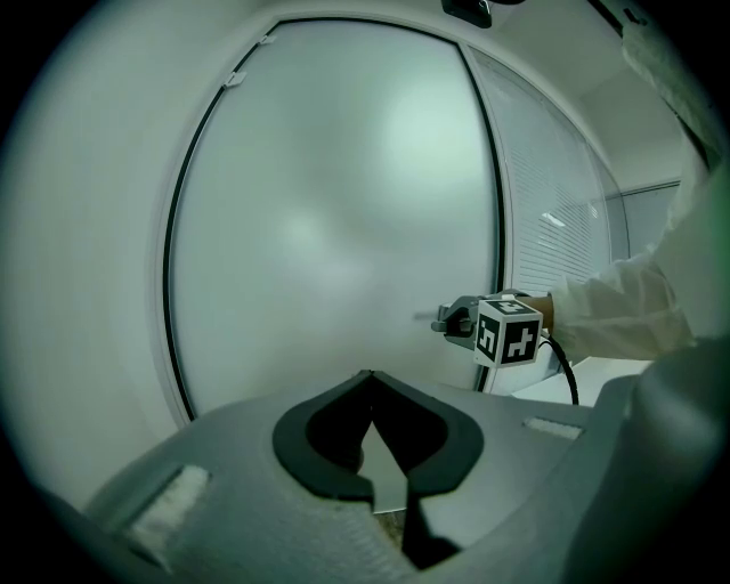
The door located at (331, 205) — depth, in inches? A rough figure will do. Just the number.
13
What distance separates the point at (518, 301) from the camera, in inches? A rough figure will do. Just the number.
8
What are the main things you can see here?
Frosted glass door, marker cube, gripper devices, white-sleeved arm, blinds, white walls.
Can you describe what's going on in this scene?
A person in a white, long-sleeved garment is holding a gripper device with a black-and-white marker cube near the handle side of a frosted glass door. The door has a dark edge and stands between a white wall and a glass panel with blinds. The dark jaws of another gripper fill the bottom of the fisheye view.
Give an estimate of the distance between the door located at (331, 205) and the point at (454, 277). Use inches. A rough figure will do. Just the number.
13
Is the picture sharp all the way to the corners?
No, the corners are dark and blurry.
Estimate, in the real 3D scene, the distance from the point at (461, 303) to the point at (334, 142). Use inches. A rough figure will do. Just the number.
18
